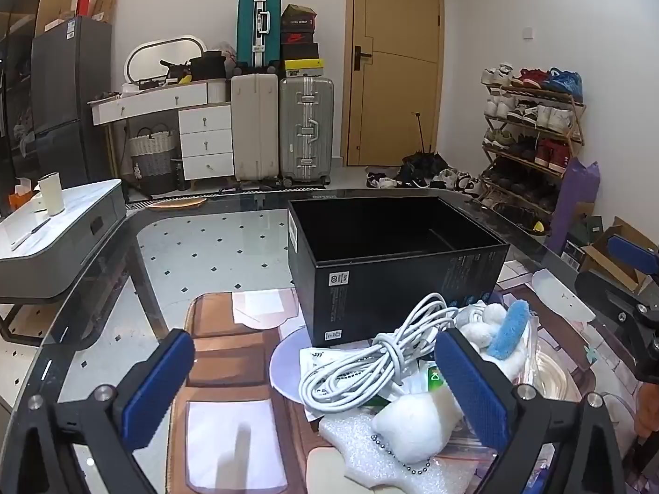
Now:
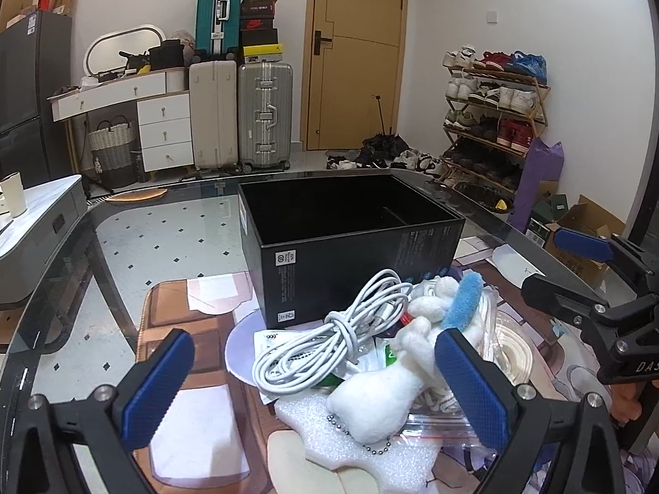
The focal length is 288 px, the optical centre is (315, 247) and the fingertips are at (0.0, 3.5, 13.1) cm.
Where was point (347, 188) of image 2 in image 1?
[394, 209]
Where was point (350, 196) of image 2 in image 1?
[397, 217]
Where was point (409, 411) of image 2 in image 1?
[451, 433]
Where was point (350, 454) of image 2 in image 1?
[391, 473]
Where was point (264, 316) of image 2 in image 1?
[311, 334]
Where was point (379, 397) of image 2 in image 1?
[425, 419]
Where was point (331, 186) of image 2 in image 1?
[379, 207]
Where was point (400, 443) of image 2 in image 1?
[439, 464]
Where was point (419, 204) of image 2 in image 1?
[464, 228]
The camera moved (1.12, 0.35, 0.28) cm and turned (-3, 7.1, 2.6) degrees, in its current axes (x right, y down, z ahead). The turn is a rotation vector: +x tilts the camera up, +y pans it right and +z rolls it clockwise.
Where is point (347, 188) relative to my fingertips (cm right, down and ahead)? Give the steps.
Match in image 1: (394, 209)
Lens distortion: small
Without the rotation = (394, 209) rotated by (3, -7.1, -2.6) degrees = (355, 192)
Disparity in x = 355 - 347 = 8 px, too small to triangulate
Estimated depth ~ 30.0 cm
Right of the camera ~ 3.4 cm
Down from the camera ~ -6.3 cm
Offset = (right, down, depth) - fingertips = (3.4, -6.3, 30.0) - (0.0, 3.5, 13.1) = (3.4, -9.8, 16.9) cm
Would the fingertips close on that exact spot? no
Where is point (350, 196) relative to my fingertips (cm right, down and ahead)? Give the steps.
Match in image 1: (397, 217)
Lens distortion: small
Without the rotation = (397, 217) rotated by (3, -7.1, -2.6) degrees = (358, 200)
Disparity in x = 358 - 350 = 8 px, too small to triangulate
Estimated depth ~ 30.6 cm
Right of the camera = (x - centre x) * depth / focal length = (350 - 315) * 30.6 / 288 = 3.7 cm
Down from the camera = (y - centre y) * depth / focal length = (196 - 247) * 30.6 / 288 = -5.4 cm
Offset = (right, down, depth) - fingertips = (3.7, -5.4, 30.6) - (0.0, 3.5, 13.1) = (3.7, -8.9, 17.5) cm
Would the fingertips close on that exact spot? no
